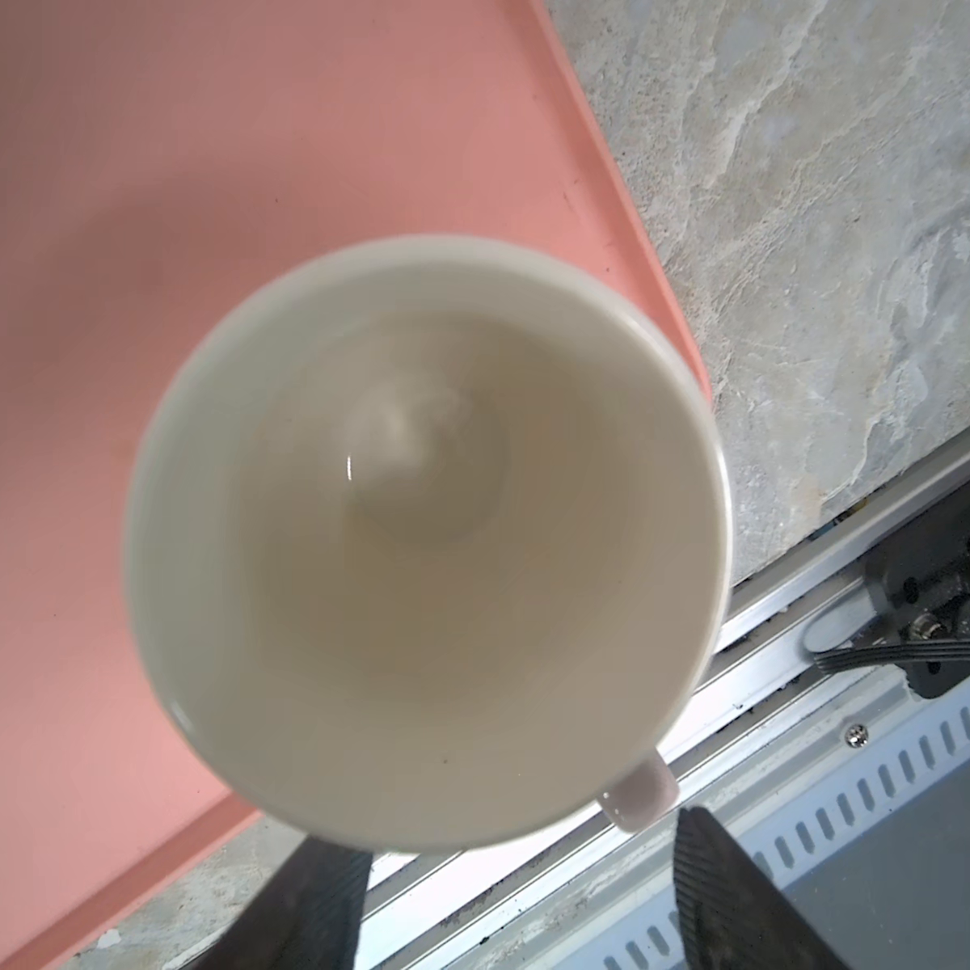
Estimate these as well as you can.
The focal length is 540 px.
**Question:** The gripper needs to line up with the tray at column 52, row 176; what side-to-side move does that take (millimeters)? Roughly is fine. Answer in JSON. Use signs: + is right.
**Answer:** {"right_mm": -119}

**Question:** How far does the arm still need to advance before the fingertips are even with the tray at column 52, row 176 (millimeters)? Roughly is fine. Answer in JSON.
**Answer:** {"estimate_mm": 101}

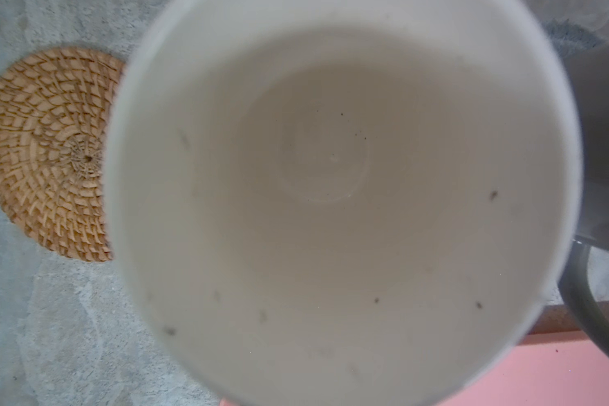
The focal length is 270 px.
**Question:** The gripper needs to line up with the woven rattan coaster at column 46, row 108; what side-to-side move does that take (millimeters)? Roughly is fine. Answer in JSON. Use signs: + is right.
**Answer:** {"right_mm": -140}

**Question:** How far does the arm still need to advance before the fingertips are even with the woven rattan coaster at column 46, row 108 (millimeters)? Roughly is fine. Answer in JSON.
**Answer:** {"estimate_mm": 82}

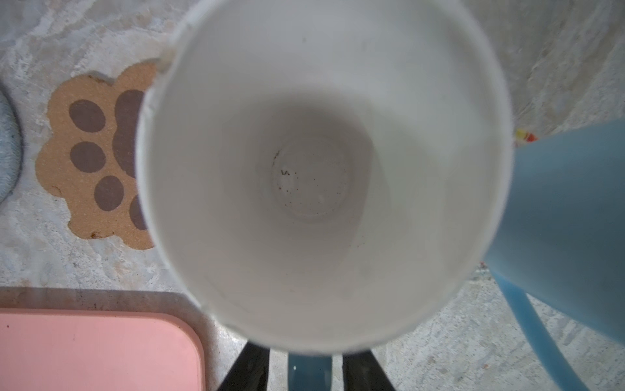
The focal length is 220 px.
**Question:** The gripper needs to line up with the patterned pale coaster at column 85, row 160; what side-to-side move does that take (millimeters)? Roughly is fine. Answer in JSON. Use signs: + is right.
**Answer:** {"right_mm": -150}

**Question:** How far does the arm still need to advance before the fingertips are even with the patterned pale coaster at column 85, row 160 (millimeters)? Roughly is fine. Answer in JSON.
**Answer:** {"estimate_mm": 94}

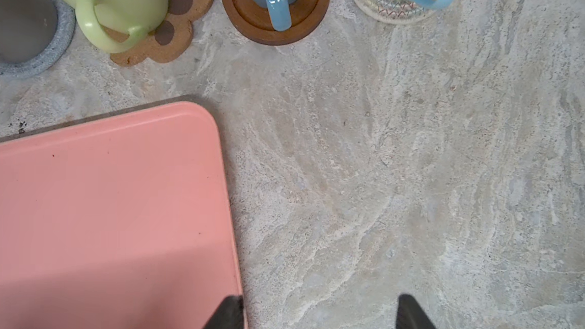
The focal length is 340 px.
**Question:** The gripper needs to line up with the blue-grey coaster at column 25, row 70; what side-to-side move does that take (millimeters)? Roughly is fine. Answer in JSON. Use signs: + is right.
**Answer:** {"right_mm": -278}

**Question:** How far does the arm still need to advance before the fingertips are even with the blue-grey coaster at column 25, row 70 (millimeters)? Roughly is fine. Answer in JSON.
**Answer:** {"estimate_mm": 265}

